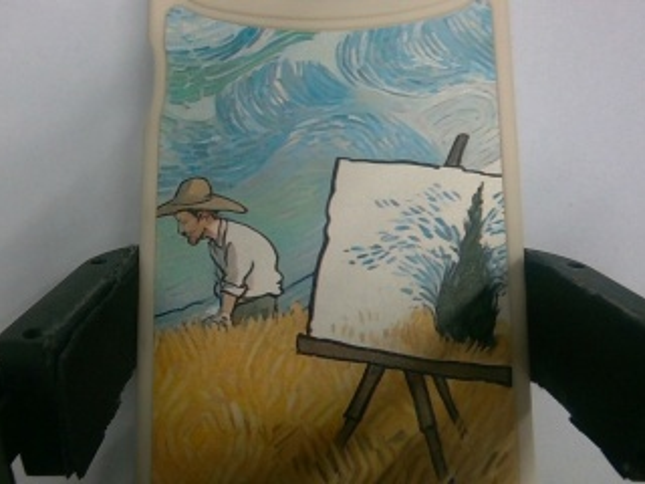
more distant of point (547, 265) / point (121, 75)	point (121, 75)
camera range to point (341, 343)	3 inches
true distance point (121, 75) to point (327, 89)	2 inches
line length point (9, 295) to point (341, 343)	3 inches
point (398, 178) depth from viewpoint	3 inches
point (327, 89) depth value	3 inches
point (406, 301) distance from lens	3 inches
